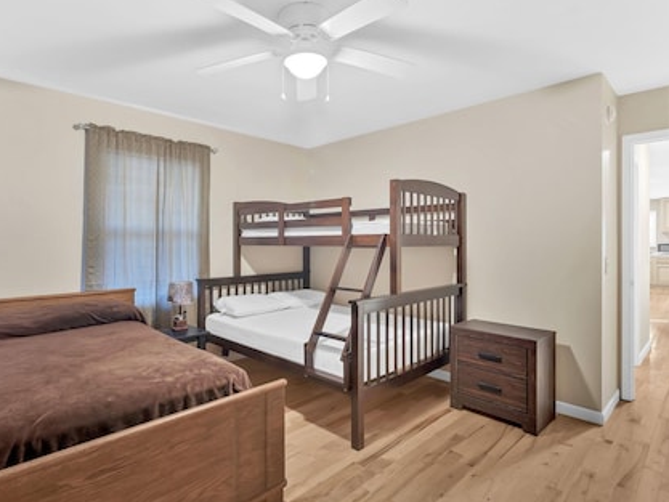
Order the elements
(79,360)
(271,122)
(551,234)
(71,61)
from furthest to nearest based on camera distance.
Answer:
1. (271,122)
2. (551,234)
3. (71,61)
4. (79,360)

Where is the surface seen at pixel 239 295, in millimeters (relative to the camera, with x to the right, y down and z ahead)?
(-931, 423, 3824)

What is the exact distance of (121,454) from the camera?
137cm

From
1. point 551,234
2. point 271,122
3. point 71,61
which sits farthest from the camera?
point 271,122

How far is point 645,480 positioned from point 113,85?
161 inches

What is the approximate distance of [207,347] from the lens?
4.00 meters

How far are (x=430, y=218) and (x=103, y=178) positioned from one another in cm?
263

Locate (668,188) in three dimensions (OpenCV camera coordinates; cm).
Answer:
(637, -123, 786)

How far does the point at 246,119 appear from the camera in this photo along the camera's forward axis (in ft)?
12.0

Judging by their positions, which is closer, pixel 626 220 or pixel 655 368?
pixel 626 220

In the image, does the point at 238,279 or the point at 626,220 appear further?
the point at 238,279

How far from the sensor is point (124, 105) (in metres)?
3.21

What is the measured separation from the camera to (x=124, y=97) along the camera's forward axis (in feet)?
10.0

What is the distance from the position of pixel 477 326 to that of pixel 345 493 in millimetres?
1582

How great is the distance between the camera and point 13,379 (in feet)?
5.45

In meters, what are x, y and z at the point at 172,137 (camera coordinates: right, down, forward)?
(-1.51, -1.06, 3.53)

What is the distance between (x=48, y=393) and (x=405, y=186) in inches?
88.4

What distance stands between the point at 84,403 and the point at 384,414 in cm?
202

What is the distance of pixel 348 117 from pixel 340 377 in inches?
92.6

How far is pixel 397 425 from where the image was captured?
8.99 feet

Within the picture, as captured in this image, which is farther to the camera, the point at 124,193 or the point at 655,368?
the point at 655,368

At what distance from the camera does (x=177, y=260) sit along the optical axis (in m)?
3.60

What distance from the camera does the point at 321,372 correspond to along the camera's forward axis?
2605 millimetres
